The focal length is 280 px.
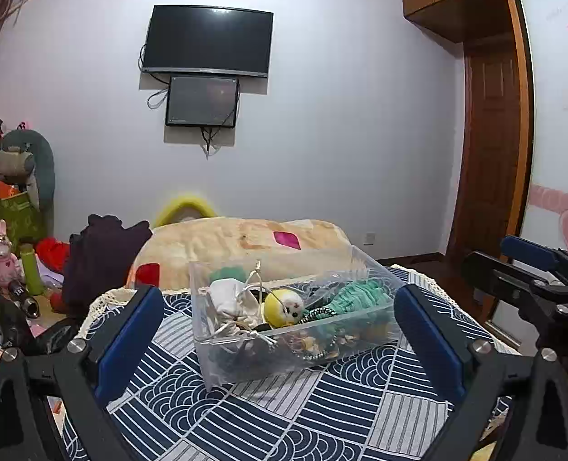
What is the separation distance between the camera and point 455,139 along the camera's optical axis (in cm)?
201.6

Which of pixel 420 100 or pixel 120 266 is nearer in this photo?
pixel 120 266

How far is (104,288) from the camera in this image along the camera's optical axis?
2.014 ft

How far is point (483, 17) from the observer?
3.745ft

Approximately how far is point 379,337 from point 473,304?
1.748 metres

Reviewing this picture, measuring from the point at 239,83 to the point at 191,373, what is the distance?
1482 millimetres

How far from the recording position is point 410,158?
1926mm

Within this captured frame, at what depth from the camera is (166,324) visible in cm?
34.1

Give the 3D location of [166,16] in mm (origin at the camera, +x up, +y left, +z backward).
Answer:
(1190, 663, -1119)

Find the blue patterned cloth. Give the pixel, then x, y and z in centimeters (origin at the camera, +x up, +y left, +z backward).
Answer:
[280, 427], at (-18.4, 0.3, -21.3)

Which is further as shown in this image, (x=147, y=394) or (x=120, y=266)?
(x=120, y=266)

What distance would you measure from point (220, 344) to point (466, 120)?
2.522 meters

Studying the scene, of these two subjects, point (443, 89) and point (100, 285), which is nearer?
point (100, 285)

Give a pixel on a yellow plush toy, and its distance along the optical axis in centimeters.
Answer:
(283, 307), 31.1 centimeters

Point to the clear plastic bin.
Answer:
[234, 368]

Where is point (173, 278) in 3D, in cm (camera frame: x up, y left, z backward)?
(-12.5, 28.0, -66.7)

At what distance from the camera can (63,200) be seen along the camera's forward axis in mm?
1317

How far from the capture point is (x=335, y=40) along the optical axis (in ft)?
4.900

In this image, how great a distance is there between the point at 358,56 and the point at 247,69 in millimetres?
792

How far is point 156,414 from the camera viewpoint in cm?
20.8
